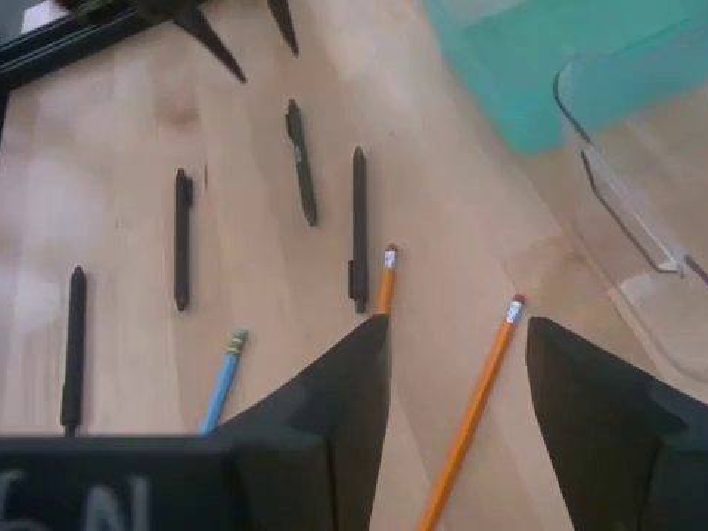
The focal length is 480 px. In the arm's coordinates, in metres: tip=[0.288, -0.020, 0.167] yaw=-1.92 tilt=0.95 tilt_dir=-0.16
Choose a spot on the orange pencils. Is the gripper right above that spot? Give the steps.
Orange pencils: at (477, 400)
Where the gripper would land: (520, 471)
Error right in the picture ~ -0.020 m
Error up in the picture ~ 0.037 m
Picture right, in the arm's axes = (cos(yaw), sin(yaw)) = (cos(-1.92), sin(-1.92)) = (-0.342, -0.940)
Picture up, in the arm's axes = (-sin(yaw), cos(yaw)) = (0.940, -0.342)
Move = error right * picture right + error up * picture up = -0.020 * (-0.342, -0.940) + 0.037 * (0.940, -0.342) = (0.042, 0.006) m
Target = tip + move = (0.288, -0.020) + (0.042, 0.006) = (0.330, -0.014) m
Distance to move = sqrt(0.042**2 + 0.006**2) = 0.042 m
Lined up (within 0.02 m)? 0.042 >= 0.02, so no
